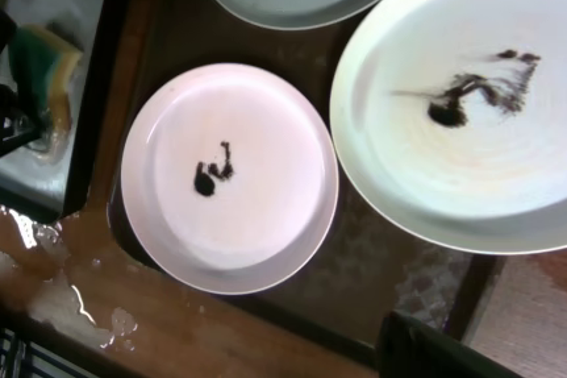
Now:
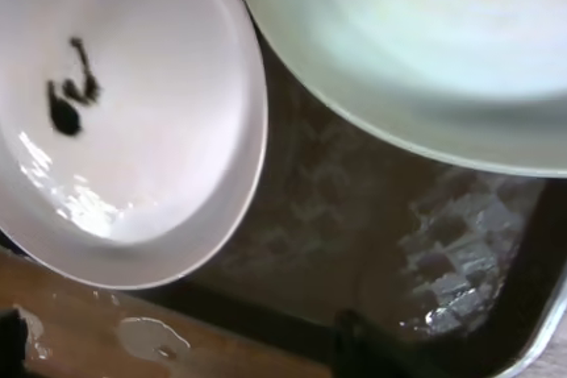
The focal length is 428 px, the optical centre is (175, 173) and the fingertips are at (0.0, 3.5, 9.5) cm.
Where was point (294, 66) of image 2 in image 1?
[353, 181]
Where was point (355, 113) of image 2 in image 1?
[383, 211]
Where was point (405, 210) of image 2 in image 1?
[401, 268]
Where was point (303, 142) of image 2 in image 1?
[349, 224]
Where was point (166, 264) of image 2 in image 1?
[250, 282]
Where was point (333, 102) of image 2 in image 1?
[371, 203]
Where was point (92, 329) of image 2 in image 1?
[177, 329]
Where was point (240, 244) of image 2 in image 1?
[301, 278]
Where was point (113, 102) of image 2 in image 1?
[240, 181]
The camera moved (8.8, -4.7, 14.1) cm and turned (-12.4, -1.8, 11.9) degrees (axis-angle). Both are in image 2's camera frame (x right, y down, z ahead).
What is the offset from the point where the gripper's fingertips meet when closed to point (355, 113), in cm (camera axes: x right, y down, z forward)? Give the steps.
Match in image 1: (383, 211)
Lens distortion: small
Corrected for the turn = (383, 211) rotated by (12.4, 1.8, -11.9) degrees = (397, 72)
Disparity in x = 397 - 355 = 42 px
Pixels from centre = 397 - 175 = 222 px
Depth = (focal length * move right - pixels from centre * move ahead) / disparity = (428 * 8.8 - 222 * 14.1) / 42 = (3766.4 - 3130.2) / 42 = 636.2 / 42 = 15.1 cm
Right of the camera = (x - centre x) * depth / focal length = (355 - 175) * 15.1 / 428 = 6.4 cm
Down from the camera = (y - centre y) * depth / focal length = (113 - 173) * 15.1 / 428 = -2.1 cm
Offset = (right, down, depth) - fingertips = (6.4, -2.1, 15.1) - (0.0, 3.5, 9.5) = (6.4, -5.6, 5.6) cm
Would the fingertips close on that exact spot? no
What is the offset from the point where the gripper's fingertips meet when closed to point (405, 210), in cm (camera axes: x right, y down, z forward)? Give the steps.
Match in image 1: (401, 268)
Lens distortion: small
Corrected for the turn = (401, 268) rotated by (12.4, 1.8, -11.9) degrees = (421, 125)
Disparity in y = 125 - 210 = -85 px
Pixels from centre = 125 - 173 = -48 px
Depth = (focal length * move down - pixels from centre * move ahead) / disparity = (428 * (-4.7) - (-48) * 14.1) / (-85) = (-2011.6 - (-676.8)) / (-85) = -1334.8 / (-85) = 15.7 cm
Right of the camera = (x - centre x) * depth / focal length = (405 - 175) * 15.7 / 428 = 8.4 cm
Down from the camera = (y - centre y) * depth / focal length = (210 - 173) * 15.7 / 428 = 1.4 cm
Offset = (right, down, depth) - fingertips = (8.4, 1.4, 15.7) - (0.0, 3.5, 9.5) = (8.4, -2.1, 6.2) cm
Would the fingertips close on that exact spot? no
